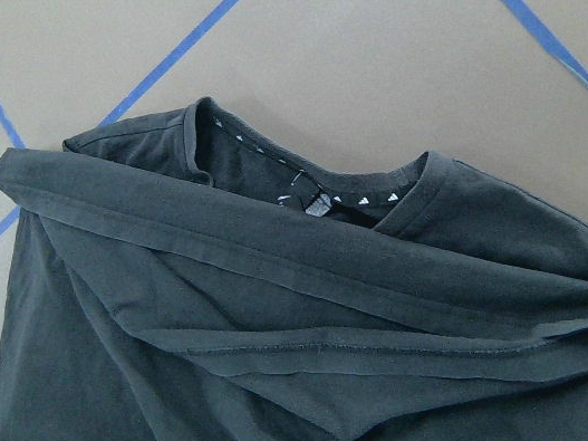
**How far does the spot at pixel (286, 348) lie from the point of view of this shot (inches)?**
14.1 inches

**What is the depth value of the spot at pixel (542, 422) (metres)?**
0.302 metres

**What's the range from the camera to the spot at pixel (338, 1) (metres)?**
0.378 metres

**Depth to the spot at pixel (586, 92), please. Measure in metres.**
0.317 metres

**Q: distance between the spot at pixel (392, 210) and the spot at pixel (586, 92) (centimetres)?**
14.2 centimetres

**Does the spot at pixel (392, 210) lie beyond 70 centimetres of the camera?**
no

